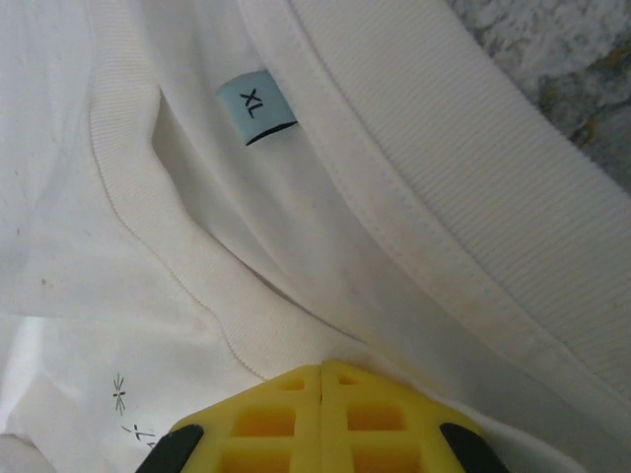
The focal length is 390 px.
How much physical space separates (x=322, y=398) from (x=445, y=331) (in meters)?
0.03

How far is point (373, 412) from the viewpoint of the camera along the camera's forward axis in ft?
0.24

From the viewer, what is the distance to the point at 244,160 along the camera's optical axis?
0.307 ft

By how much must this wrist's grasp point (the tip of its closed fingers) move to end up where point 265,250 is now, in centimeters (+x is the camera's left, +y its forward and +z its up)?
(1.4, 0.1, 3.2)

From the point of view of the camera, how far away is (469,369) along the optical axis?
0.07 m

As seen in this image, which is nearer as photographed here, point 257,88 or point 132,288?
point 257,88

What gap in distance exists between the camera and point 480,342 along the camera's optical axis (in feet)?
0.24

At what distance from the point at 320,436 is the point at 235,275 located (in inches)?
2.04

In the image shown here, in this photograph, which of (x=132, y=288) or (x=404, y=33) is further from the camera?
(x=132, y=288)

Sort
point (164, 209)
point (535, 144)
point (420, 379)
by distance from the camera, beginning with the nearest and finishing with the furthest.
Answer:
point (535, 144)
point (420, 379)
point (164, 209)

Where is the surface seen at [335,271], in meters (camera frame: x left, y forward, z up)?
(-0.004, 0.086, -0.008)

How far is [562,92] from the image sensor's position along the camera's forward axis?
0.06 meters

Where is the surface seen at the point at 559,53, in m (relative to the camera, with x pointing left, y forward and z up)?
(-0.035, 0.056, 0.027)

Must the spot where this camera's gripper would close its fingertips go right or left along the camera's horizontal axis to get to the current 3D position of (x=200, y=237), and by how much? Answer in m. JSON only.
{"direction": "left", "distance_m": 0.033}

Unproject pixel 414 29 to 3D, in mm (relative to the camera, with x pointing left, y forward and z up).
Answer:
(-17, 66, 36)

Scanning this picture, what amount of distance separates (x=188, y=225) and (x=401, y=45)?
7.1 centimetres

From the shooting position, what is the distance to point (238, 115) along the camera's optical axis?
86 millimetres

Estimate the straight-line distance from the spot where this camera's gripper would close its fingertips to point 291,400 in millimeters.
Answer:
22

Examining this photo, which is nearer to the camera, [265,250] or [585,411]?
[585,411]

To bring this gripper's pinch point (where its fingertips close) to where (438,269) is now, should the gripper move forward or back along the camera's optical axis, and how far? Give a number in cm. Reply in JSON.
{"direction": "back", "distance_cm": 2.4}

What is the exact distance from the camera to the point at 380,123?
0.07 meters

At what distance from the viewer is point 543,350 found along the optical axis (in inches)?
2.51

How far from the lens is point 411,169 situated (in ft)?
0.23

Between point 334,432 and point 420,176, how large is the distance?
46 mm

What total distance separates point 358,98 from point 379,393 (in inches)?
2.24

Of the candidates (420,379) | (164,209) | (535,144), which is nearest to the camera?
(535,144)
